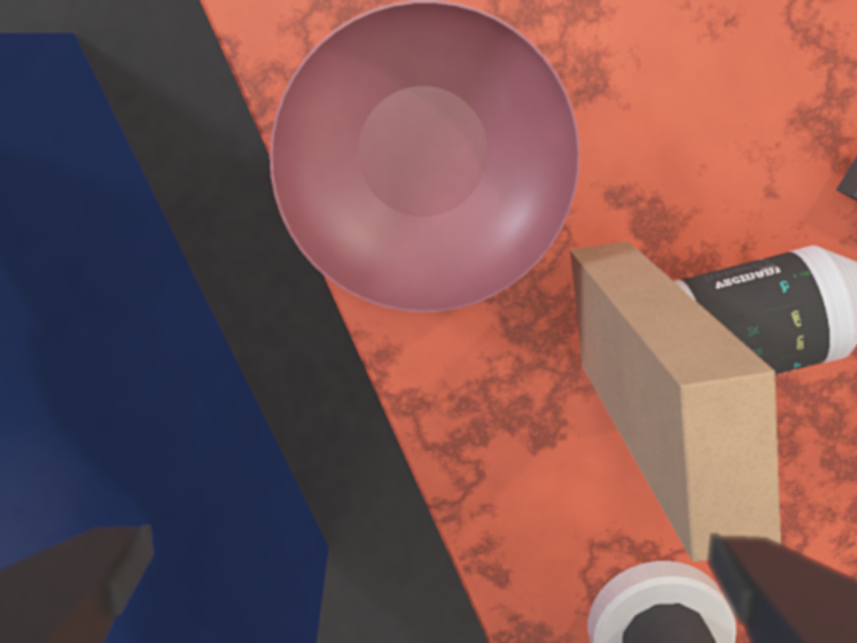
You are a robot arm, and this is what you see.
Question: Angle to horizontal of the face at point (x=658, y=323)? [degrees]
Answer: 90 deg

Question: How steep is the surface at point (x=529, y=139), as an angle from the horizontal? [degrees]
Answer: 31 deg

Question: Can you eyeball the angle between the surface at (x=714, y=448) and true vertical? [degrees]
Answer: 90 deg

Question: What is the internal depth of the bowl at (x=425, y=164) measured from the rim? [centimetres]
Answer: 4.5 centimeters

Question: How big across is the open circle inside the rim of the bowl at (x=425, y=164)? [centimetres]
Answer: 15.0 centimeters

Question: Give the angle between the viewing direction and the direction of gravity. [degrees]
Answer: 18 deg

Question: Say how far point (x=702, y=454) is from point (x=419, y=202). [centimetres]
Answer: 23.3 centimeters

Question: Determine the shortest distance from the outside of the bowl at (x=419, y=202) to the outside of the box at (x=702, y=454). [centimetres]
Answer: 2.3 centimeters

